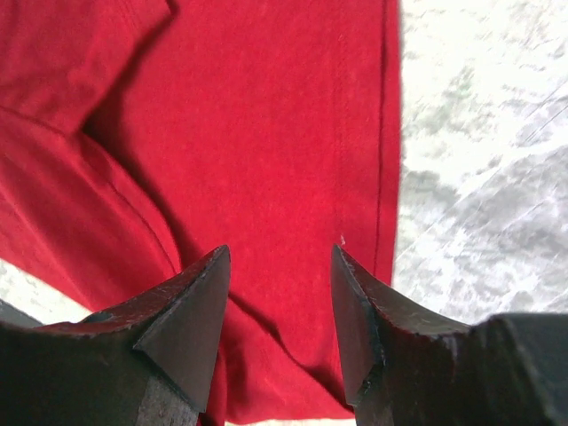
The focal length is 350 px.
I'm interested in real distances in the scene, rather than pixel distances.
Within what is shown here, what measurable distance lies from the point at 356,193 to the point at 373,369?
5.51 inches

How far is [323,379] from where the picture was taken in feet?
0.862

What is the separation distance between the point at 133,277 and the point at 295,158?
14.9cm

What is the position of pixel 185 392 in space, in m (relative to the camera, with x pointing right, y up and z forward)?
(-0.027, -0.047, 0.090)

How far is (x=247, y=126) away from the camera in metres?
0.206

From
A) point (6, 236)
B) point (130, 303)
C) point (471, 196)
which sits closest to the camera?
point (130, 303)

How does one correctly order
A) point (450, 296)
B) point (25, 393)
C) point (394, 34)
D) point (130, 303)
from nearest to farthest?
point (25, 393), point (130, 303), point (394, 34), point (450, 296)

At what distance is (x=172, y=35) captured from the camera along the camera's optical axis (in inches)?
7.72

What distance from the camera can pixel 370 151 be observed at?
18.9 centimetres

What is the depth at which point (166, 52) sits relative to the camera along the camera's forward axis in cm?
20.1

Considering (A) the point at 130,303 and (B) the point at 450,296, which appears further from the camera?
(B) the point at 450,296

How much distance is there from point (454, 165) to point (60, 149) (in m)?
0.243

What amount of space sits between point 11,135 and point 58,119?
35 mm

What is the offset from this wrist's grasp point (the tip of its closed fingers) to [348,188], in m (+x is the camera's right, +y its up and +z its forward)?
(0.038, 0.032, 0.053)

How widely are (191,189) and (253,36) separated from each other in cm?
10.6

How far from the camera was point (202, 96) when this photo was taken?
0.206 m

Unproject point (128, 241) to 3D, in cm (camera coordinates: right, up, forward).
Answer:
(-11.6, -2.2, 24.8)

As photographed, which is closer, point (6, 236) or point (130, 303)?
point (130, 303)

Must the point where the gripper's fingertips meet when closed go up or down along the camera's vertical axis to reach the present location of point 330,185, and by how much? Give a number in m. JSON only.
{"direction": "up", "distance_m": 0.034}

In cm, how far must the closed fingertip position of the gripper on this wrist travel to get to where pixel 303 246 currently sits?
8.1

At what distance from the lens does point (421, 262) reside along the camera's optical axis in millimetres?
210

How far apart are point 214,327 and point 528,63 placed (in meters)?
0.173

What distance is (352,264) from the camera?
119 mm

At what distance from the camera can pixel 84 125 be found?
0.788ft

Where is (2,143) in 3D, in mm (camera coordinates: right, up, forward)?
(-193, 45, 230)

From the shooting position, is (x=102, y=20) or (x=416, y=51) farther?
(x=102, y=20)

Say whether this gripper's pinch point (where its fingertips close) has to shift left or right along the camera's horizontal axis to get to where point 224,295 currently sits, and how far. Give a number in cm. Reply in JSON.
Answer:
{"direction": "left", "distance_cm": 2.1}
